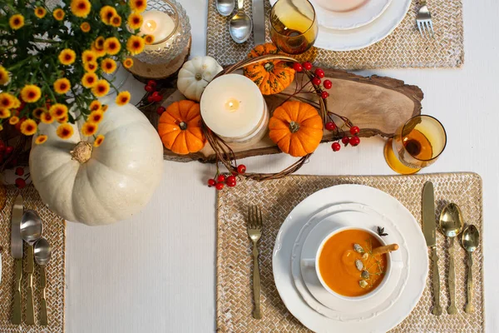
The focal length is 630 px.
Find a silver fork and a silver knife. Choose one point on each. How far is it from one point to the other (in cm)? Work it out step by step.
Silver fork: pixel (255, 237), depth ≈ 114.7 cm
Silver knife: pixel (431, 238), depth ≈ 113.5 cm
Offset in the image plane ≈ 31.5 cm
Depth offset = 114.7 - 113.5 = 1.2 cm
Straight-line distance = √(offset in the image plane² + depth offset²) = √(31.5² + 1.2²) = 31.5 cm
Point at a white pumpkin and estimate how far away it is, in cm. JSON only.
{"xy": [99, 168], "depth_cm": 101.6}
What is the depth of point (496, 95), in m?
1.175
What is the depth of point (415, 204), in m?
1.157
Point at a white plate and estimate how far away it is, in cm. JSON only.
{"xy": [315, 285], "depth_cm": 107.3}
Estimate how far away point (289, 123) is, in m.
1.073
